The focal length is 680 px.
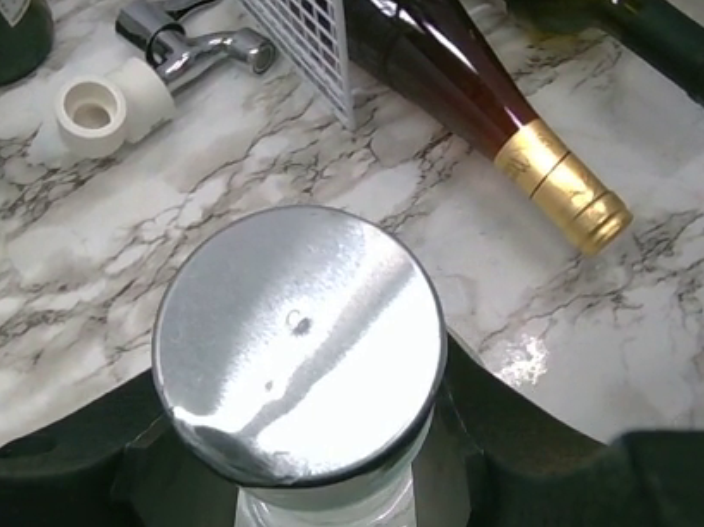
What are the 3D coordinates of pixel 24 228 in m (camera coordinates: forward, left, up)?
(0.360, 0.175, 0.019)

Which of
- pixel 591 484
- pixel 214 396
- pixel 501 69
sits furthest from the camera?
pixel 501 69

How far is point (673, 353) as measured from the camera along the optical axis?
1.026 ft

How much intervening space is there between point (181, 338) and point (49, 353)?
0.945 feet

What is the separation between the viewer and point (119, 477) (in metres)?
0.07

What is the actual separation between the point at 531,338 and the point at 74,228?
24.1cm

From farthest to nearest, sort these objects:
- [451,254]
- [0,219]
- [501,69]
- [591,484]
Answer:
[0,219], [451,254], [501,69], [591,484]

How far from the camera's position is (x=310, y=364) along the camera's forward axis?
74 mm

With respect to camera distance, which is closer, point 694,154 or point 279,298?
point 279,298

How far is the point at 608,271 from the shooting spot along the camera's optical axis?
33.0cm

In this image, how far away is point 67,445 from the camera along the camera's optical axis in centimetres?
7.5

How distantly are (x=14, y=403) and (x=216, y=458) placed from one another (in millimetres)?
293

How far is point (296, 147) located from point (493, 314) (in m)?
0.14

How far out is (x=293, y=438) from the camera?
71mm

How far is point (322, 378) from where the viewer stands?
0.07 meters

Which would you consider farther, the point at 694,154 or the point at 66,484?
the point at 694,154

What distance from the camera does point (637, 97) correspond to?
368 millimetres

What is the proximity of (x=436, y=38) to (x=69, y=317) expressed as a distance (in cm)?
22.7

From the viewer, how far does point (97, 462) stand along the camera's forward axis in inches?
2.60

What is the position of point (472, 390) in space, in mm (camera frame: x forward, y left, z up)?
(96, -17, -18)

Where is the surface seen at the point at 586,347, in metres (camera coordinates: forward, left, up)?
(0.317, -0.110, -0.039)

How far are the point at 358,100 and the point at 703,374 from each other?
223 millimetres

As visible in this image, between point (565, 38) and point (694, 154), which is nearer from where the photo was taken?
point (694, 154)
